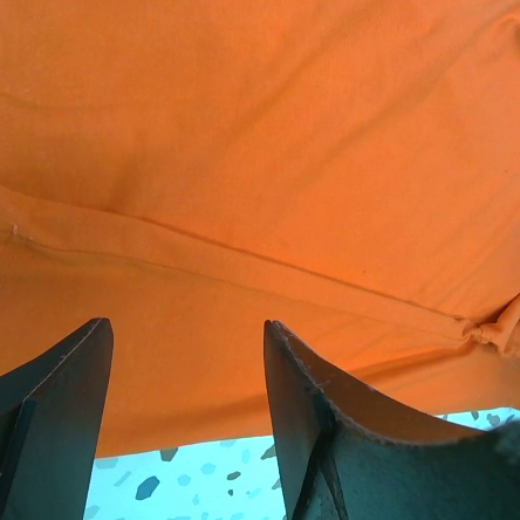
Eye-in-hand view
1. Would the gripper still be short of the orange cloth @ (189,155) after advancing 74 millimetres in the direction it points?
yes
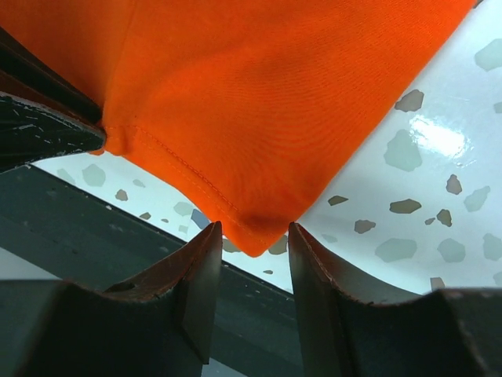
2. Would the gripper still be short of the orange cloth @ (243,101) after advancing 20 millimetres in the direction it points?
yes
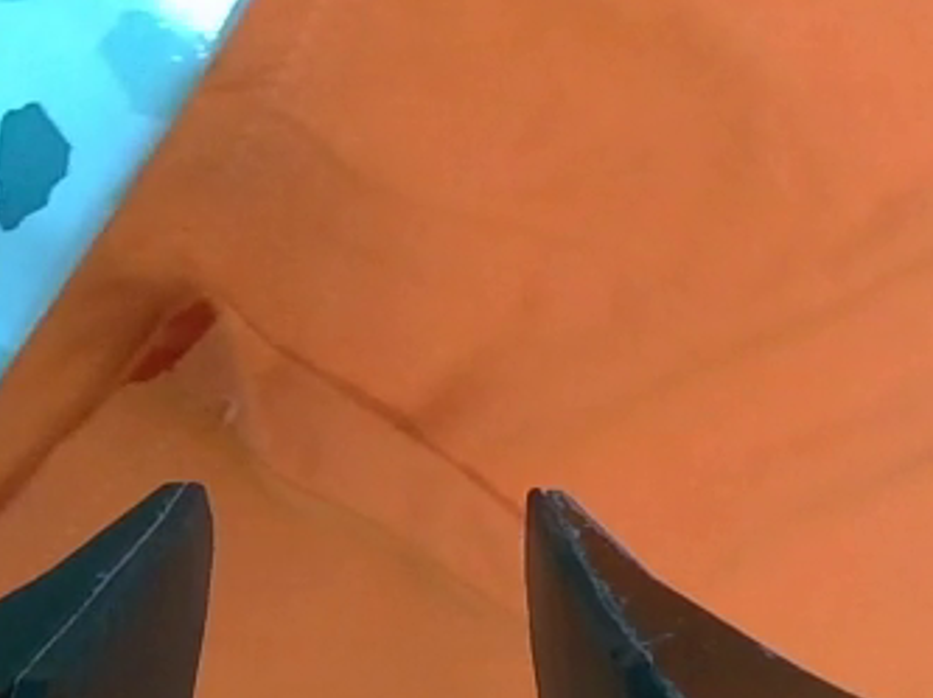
3. Would the gripper still be short of the orange cloth @ (732,133) after advancing 70 millimetres in the direction it points?
yes
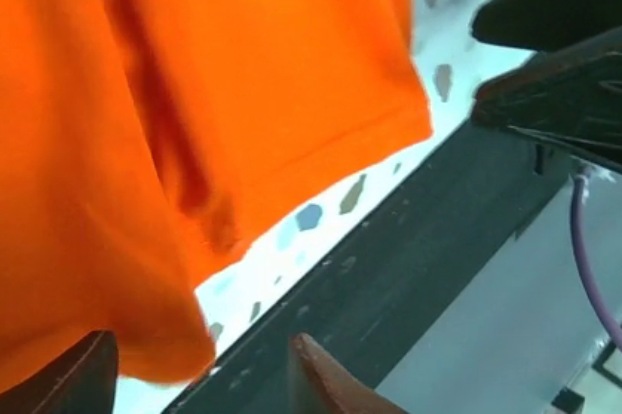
4. Would the gripper still be short of the orange cloth @ (39,101) after advancing 14 millimetres in the direction it points?
yes
